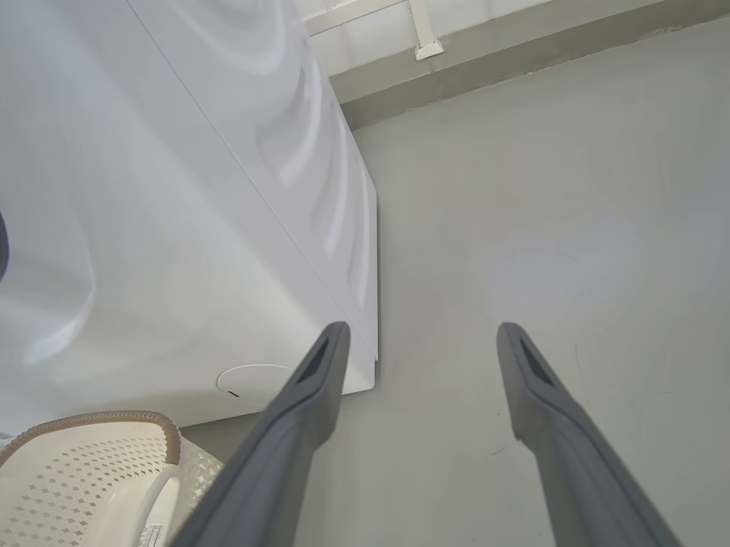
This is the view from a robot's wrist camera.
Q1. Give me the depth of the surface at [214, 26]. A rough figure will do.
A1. 28 cm

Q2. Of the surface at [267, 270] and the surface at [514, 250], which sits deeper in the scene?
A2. the surface at [514, 250]

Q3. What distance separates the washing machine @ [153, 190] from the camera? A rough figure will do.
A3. 24 cm

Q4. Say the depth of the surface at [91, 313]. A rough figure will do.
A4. 33 cm

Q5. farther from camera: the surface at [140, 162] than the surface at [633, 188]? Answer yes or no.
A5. no

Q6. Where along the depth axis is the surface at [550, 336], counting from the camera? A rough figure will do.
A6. 40 cm

